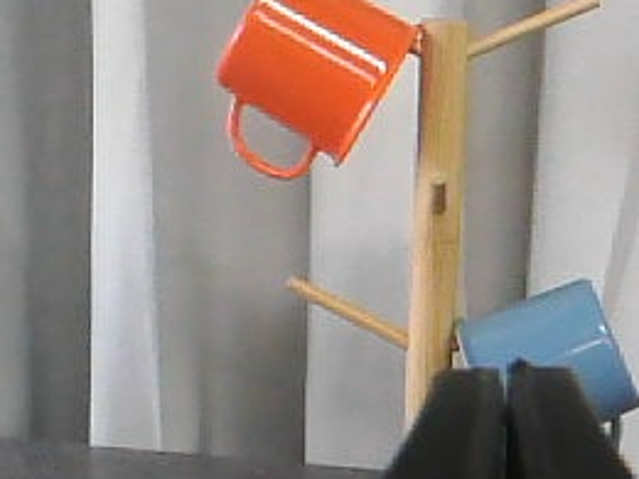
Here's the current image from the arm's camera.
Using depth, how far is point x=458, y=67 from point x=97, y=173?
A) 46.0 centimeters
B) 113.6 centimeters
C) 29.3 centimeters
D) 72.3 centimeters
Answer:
C
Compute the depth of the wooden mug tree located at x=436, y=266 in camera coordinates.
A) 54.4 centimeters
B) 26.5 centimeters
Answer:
A
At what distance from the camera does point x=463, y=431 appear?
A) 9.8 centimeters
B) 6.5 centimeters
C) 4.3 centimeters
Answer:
A
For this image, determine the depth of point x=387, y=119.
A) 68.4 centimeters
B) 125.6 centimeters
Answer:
A
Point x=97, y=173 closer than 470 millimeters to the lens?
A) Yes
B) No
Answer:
B
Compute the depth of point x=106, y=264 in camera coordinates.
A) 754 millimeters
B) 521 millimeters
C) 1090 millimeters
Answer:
A
